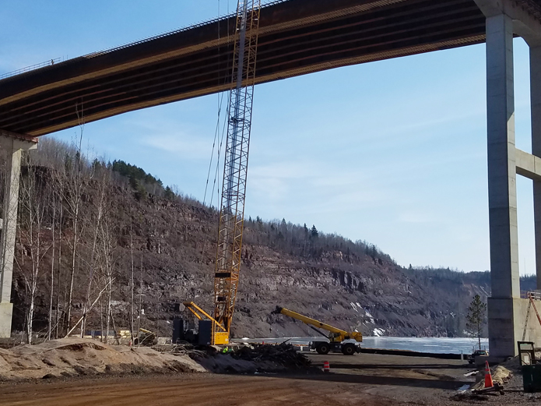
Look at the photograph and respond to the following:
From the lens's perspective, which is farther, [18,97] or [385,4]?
[18,97]

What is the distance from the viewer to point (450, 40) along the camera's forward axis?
38470 mm

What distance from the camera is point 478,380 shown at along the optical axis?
2510 cm

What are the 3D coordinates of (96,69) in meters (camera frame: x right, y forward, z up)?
(-12.03, 46.40, 9.23)

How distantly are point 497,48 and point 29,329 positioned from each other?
1206 inches

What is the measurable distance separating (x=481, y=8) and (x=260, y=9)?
13366mm

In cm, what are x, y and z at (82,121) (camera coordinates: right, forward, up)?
(-1432, 5102, 616)

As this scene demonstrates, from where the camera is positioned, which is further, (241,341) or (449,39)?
(241,341)

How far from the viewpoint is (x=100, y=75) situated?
4741 centimetres

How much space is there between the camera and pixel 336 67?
145 ft

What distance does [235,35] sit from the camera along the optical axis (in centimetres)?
4206

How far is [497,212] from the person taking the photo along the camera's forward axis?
3126 cm

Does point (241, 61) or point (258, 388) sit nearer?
point (258, 388)

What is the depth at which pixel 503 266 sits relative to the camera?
102ft

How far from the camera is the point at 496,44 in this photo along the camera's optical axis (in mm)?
32563

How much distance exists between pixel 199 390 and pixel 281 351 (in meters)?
18.6

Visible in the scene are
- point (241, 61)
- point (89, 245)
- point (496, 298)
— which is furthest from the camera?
point (89, 245)

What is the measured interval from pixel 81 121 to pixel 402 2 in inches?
1115

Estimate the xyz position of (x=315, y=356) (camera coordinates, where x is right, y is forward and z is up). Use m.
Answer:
(3.23, 49.11, -10.99)

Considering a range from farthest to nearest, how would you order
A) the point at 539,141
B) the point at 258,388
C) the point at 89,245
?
the point at 89,245 > the point at 539,141 > the point at 258,388

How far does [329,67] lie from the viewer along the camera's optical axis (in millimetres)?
44264

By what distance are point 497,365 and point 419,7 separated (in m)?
18.1

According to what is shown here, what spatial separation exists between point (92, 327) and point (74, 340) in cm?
5089
